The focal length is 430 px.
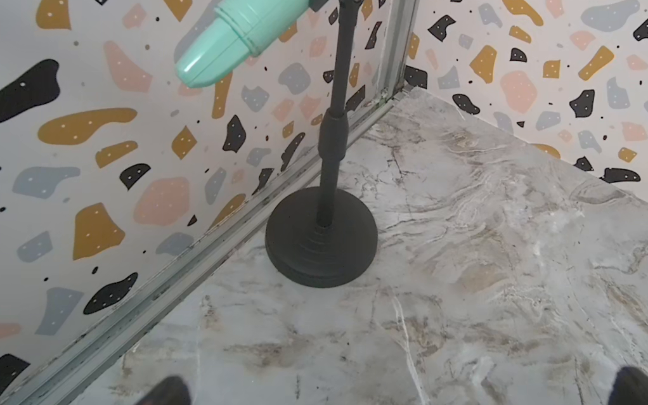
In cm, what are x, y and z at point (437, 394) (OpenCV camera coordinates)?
(9.7, 14.8, 36.1)

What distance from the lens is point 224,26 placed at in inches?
9.03

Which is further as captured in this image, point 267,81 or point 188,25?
point 267,81

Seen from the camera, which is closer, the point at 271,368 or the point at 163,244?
the point at 271,368

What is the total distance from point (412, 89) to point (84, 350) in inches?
19.26

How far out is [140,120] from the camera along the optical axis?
0.372m

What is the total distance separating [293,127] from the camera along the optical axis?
54.9 centimetres

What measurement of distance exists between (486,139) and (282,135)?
11.15 inches

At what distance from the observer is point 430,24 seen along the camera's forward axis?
59.9cm

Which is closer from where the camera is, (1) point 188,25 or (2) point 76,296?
(1) point 188,25

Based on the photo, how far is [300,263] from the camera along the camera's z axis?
419mm

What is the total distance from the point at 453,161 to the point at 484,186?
0.051 m

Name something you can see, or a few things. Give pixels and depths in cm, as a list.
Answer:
- microphone stand (321,244): 43.0 cm

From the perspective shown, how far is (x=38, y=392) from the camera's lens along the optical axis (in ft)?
1.291

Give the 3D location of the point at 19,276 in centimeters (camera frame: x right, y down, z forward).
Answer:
(-21.7, 4.6, 36.4)

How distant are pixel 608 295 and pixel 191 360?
40.7 centimetres

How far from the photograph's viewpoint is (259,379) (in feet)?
1.211

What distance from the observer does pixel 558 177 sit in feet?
1.744
